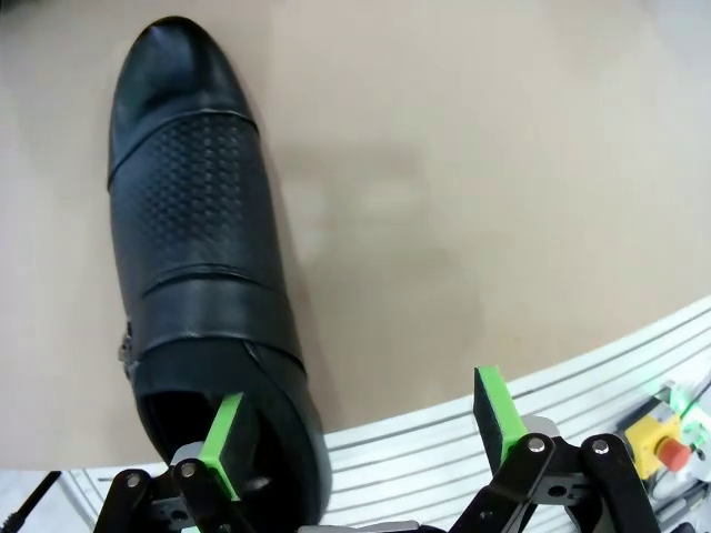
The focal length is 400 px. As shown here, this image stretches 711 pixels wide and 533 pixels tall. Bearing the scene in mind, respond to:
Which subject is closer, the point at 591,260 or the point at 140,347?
the point at 140,347

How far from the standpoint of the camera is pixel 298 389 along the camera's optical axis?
14.8cm

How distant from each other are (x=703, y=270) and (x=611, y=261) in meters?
0.118

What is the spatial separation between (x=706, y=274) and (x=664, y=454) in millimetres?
261

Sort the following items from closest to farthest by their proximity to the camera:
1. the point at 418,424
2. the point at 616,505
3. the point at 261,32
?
the point at 616,505 → the point at 261,32 → the point at 418,424

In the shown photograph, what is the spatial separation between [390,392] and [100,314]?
187 mm

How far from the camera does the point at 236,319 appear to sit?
0.454ft

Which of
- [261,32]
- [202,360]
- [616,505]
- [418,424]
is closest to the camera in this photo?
[616,505]

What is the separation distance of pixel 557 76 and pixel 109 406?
361mm

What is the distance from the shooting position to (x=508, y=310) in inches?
9.26

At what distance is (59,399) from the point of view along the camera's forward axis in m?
0.220

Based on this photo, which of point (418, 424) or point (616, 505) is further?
point (418, 424)

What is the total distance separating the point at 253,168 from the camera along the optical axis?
17.2cm

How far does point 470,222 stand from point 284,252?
10.5 cm

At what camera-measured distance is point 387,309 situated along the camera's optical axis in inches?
8.95

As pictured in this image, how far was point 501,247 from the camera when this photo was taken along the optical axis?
0.743ft

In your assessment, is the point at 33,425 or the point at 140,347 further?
the point at 33,425

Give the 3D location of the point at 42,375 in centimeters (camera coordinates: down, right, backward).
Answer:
(7.2, -22.5, -21.5)

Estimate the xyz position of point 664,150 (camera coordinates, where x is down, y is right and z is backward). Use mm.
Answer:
(-91, 223, -225)

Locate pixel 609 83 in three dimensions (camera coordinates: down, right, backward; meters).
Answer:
(-0.127, 0.167, -0.212)

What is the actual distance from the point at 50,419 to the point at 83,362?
0.071 m

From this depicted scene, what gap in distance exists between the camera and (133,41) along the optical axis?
0.181 meters

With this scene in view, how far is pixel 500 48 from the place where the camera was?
0.202 metres
